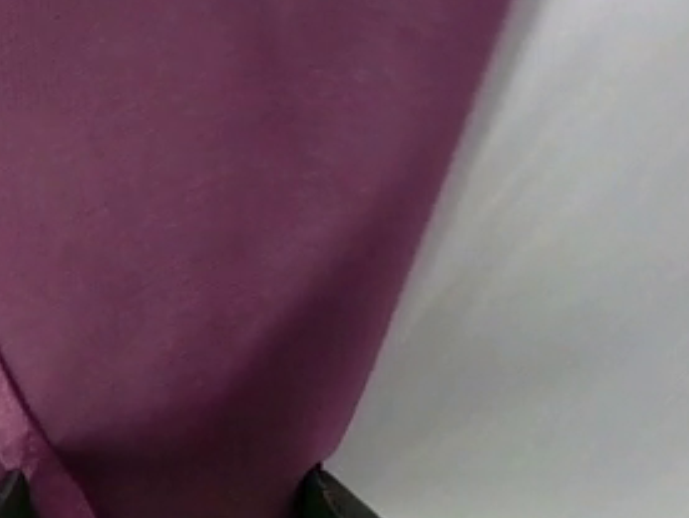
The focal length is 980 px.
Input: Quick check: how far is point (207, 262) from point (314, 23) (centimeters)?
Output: About 3.4 centimeters.
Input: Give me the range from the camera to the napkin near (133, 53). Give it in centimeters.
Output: About 13.1 centimeters.
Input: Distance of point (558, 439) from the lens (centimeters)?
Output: About 14.4 centimeters.
